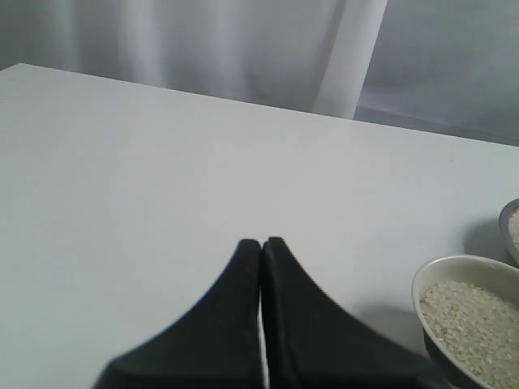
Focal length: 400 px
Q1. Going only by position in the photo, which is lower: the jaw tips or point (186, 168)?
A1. The jaw tips are lower in the photo.

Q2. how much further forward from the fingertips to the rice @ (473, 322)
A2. 0.141 metres from the fingertips.

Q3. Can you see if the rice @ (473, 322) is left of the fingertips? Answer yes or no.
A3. no

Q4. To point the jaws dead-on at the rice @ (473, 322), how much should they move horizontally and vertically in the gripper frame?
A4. It's 0.157 metres to the right and 0.134 metres down.

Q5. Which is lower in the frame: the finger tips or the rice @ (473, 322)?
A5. The rice @ (473, 322) is lower in the frame.

